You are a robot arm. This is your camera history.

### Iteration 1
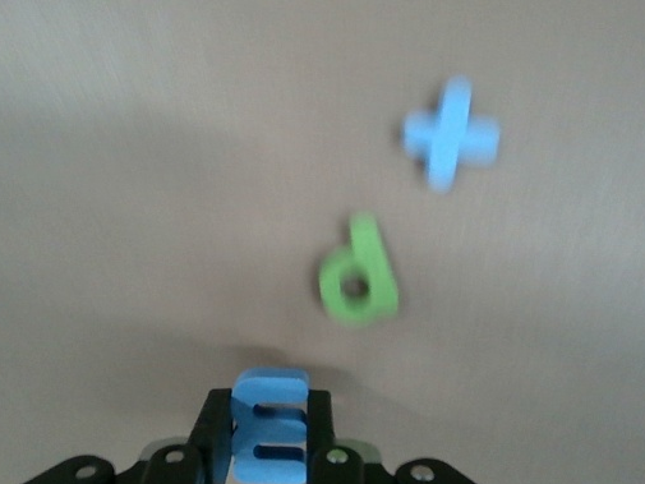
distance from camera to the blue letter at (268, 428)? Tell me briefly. Looks like 14.3 cm.

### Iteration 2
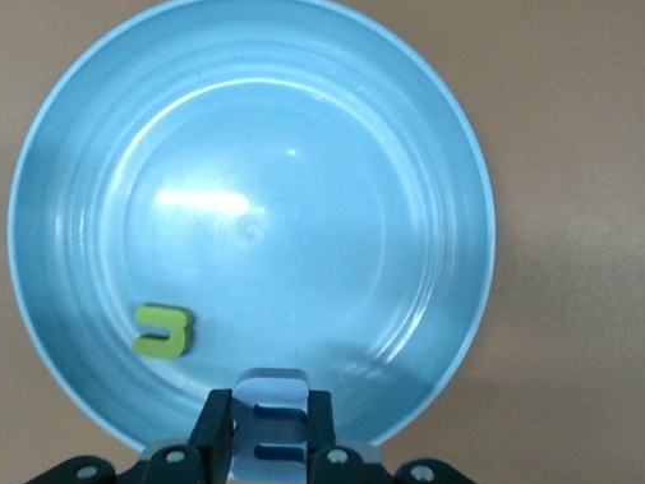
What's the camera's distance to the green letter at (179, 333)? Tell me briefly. Maybe 21.6 cm.
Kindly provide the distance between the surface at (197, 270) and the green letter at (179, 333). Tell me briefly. ~2.9 cm
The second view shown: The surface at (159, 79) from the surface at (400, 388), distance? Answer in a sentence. That's roughly 16.8 cm.
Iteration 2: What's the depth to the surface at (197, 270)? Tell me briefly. About 22.2 cm.
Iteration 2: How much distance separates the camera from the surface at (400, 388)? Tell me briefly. Around 20.9 cm.
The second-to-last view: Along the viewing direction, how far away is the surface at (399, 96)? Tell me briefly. Around 16.3 cm.
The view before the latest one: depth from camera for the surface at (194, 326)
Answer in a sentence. The surface at (194, 326) sits about 17.2 cm away.
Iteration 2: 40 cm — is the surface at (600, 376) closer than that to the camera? Yes
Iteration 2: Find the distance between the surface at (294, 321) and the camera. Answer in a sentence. It's roughly 22.2 cm from the lens.
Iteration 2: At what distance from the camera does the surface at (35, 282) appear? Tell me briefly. 20.5 cm from the camera.
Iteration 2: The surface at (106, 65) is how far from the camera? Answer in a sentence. It's 20.1 cm away.
